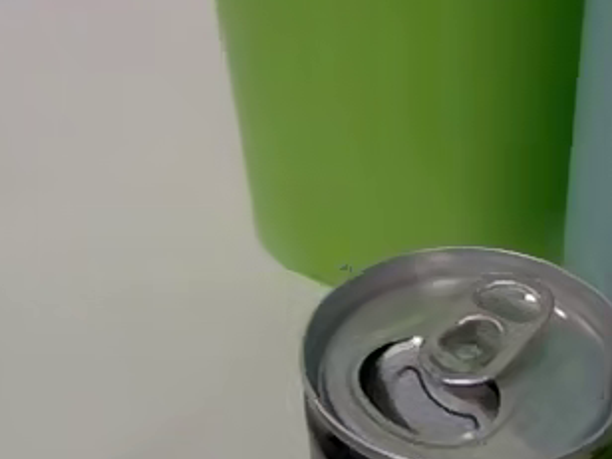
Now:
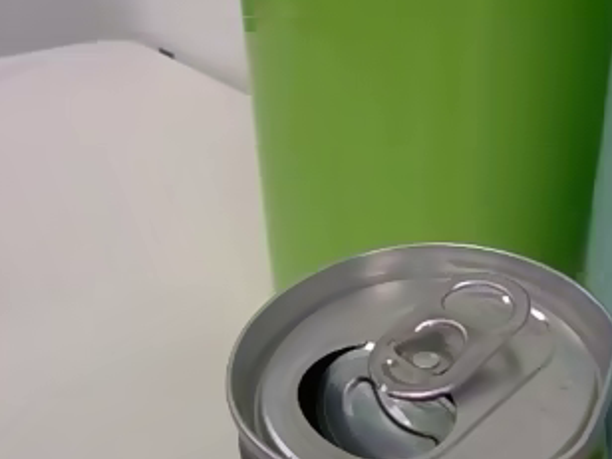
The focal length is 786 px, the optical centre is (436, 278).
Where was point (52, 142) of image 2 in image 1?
[35, 55]
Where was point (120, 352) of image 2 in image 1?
[84, 256]
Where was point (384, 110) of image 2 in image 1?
out of view
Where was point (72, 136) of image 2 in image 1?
[56, 49]
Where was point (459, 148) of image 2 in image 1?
out of view
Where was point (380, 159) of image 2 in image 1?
[342, 16]
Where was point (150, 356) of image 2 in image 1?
[115, 260]
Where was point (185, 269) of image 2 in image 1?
[161, 174]
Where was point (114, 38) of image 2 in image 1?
out of view
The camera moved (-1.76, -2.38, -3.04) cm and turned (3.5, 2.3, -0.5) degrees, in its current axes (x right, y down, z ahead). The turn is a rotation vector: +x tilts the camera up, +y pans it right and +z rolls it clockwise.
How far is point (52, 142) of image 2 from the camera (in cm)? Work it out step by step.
In image 1: (35, 55)
Lens distortion: too large to triangulate
Depth ≈ 53.7 cm
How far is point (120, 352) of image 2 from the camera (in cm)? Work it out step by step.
In image 1: (84, 256)
Lens distortion: small
Without the rotation = (84, 256) rotated by (-3.5, -2.3, 0.5) degrees = (45, 301)
Shift in x = 45 - 120 = -75 px
Pixels from centre = 45 - 436 = -391 px
Depth = (focal length * move right - pixels from centre * move ahead) / shift = (786 * (-1.76) - (-391) * (-3.04)) / (-75) = (-1383.36 - 1188.64) / (-75) = -2572 / (-75) = 34.3 cm
